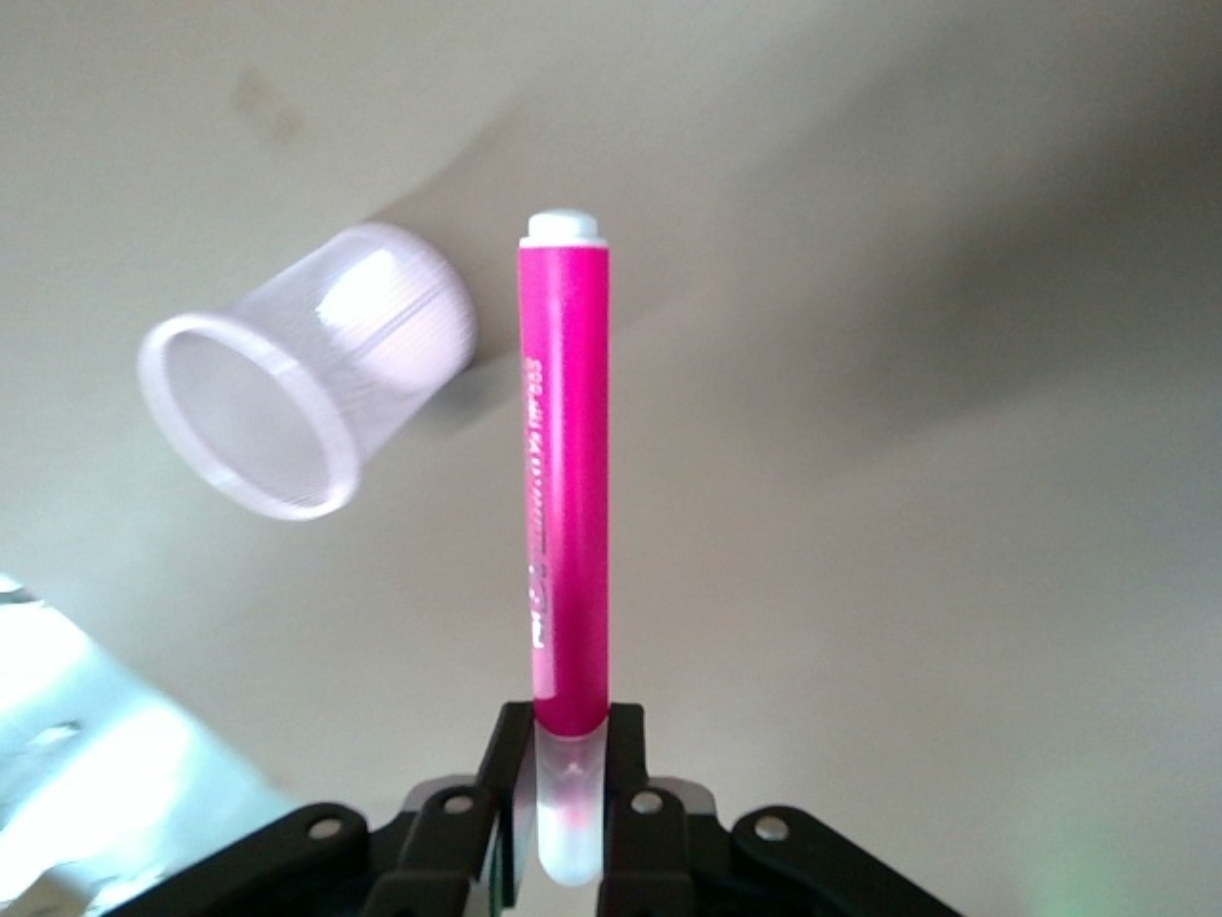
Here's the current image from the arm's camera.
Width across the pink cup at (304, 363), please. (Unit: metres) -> 0.074 metres
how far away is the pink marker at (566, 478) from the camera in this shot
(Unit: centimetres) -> 12.5 centimetres
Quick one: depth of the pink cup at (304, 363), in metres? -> 0.249 metres
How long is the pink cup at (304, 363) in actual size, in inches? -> 5.2 inches
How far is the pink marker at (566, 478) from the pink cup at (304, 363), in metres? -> 0.161 metres
